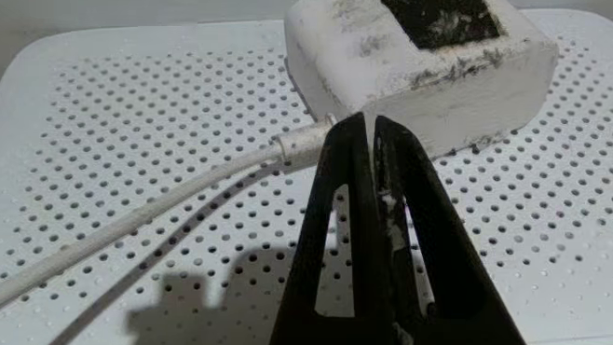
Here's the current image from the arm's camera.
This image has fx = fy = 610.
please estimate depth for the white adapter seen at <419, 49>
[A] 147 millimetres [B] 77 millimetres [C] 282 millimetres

A

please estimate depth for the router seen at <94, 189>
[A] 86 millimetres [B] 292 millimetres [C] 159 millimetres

C

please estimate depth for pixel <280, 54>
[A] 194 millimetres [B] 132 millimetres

A

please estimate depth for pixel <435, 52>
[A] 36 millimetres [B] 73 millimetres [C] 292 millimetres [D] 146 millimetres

D

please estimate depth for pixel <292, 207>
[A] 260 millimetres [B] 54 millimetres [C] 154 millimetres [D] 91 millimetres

C

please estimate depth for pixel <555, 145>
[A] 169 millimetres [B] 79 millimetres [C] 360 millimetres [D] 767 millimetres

A

